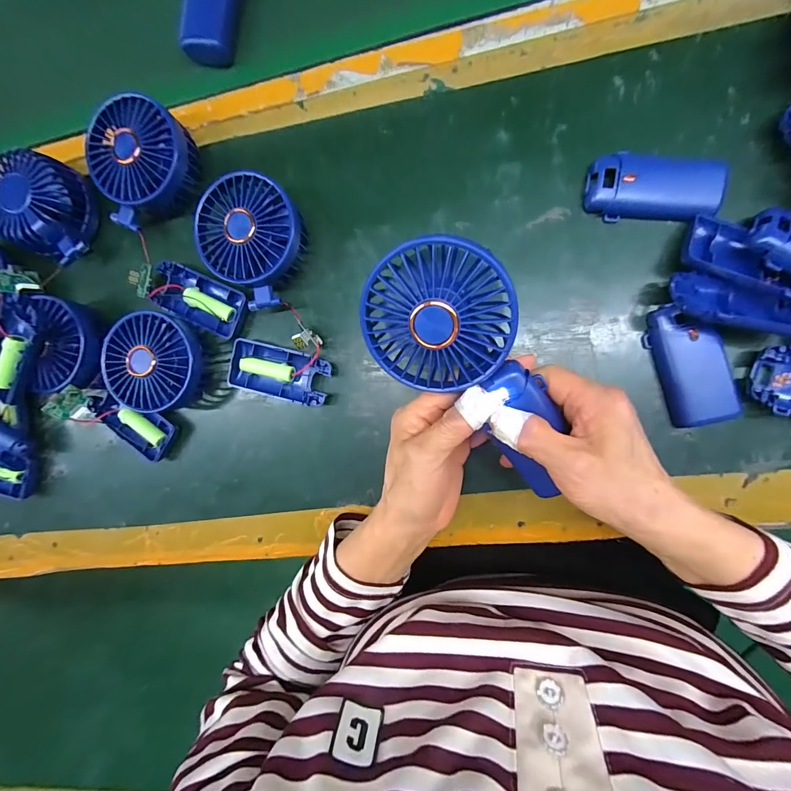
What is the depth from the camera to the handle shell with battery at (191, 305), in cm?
34.2
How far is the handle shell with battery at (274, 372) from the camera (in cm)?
33.2
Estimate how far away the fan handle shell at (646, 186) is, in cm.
28.0
